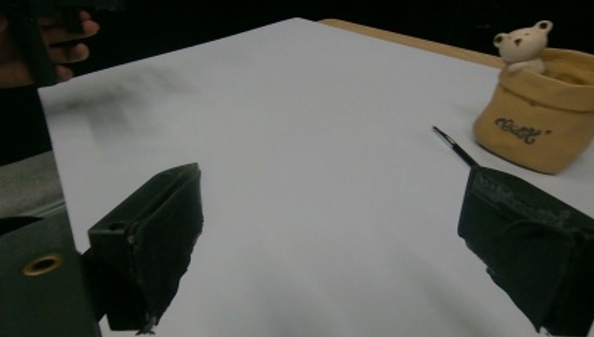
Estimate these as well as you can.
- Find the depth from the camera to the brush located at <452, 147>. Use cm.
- 29.1 centimeters.
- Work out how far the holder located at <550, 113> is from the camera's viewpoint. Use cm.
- 22.6 centimeters.
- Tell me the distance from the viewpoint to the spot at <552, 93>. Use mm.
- 219 millimeters.
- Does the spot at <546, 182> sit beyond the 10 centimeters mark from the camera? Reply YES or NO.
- YES.
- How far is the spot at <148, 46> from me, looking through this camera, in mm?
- 1171 millimeters.
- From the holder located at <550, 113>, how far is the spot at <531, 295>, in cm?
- 21.6 centimeters.
